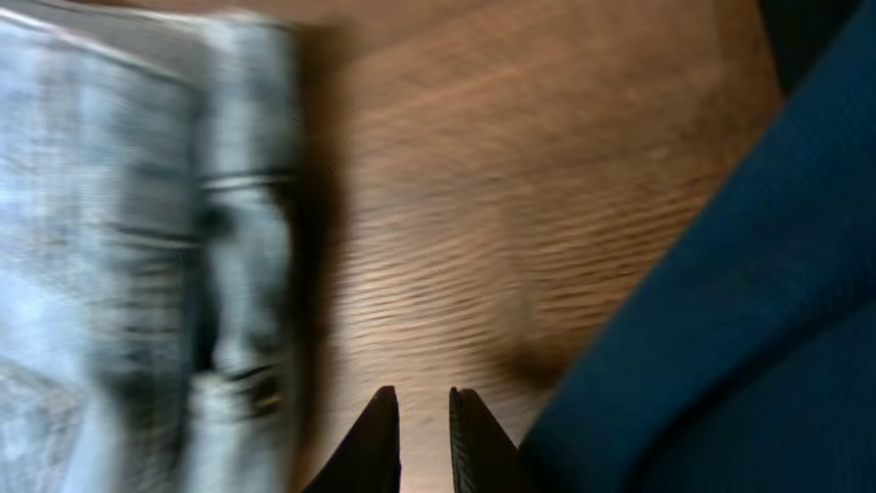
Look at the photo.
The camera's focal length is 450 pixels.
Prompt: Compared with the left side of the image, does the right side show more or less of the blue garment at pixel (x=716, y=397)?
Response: more

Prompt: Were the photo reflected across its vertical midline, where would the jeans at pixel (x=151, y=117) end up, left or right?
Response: right

